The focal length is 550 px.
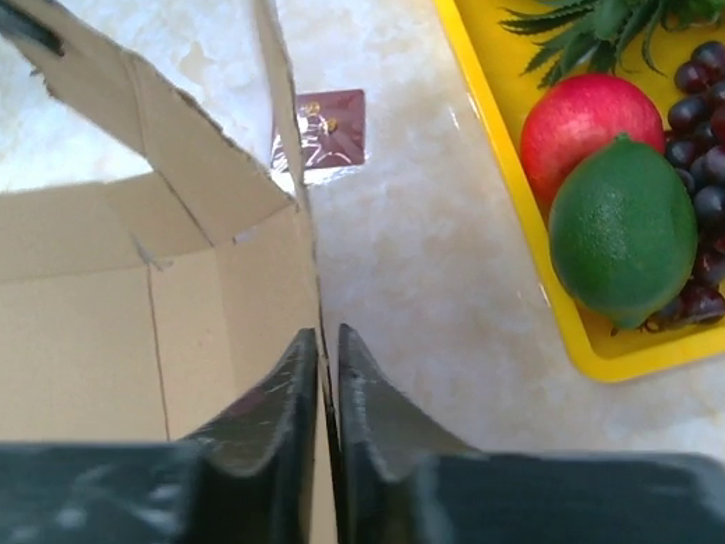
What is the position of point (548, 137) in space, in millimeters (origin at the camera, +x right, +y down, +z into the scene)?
(101, -74, 300)

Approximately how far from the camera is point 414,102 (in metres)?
0.398

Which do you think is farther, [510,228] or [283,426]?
[510,228]

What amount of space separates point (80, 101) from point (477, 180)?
256 millimetres

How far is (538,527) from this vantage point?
0.103 ft

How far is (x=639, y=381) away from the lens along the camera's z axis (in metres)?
0.334

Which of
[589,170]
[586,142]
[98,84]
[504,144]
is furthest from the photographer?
[504,144]

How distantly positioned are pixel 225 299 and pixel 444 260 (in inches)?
6.06

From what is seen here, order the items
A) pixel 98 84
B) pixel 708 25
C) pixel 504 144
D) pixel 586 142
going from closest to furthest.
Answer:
pixel 98 84
pixel 586 142
pixel 504 144
pixel 708 25

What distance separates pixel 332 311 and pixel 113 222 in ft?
0.518

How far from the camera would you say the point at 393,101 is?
15.80 inches

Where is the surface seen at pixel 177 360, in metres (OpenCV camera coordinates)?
(-0.126, 0.060, 0.368)

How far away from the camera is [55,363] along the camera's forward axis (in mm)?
359

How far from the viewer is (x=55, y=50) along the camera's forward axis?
171 mm

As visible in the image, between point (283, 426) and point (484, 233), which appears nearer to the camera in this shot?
point (283, 426)

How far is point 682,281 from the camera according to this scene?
9.95 inches

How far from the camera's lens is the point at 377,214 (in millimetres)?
388

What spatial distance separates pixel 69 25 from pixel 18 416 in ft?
0.956

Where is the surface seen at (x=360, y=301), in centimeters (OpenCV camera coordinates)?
(-0.2, 2.1, 37.8)

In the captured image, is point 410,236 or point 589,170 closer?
point 589,170

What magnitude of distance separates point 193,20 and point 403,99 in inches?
7.93

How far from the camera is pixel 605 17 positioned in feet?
1.018

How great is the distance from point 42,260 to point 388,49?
0.288m
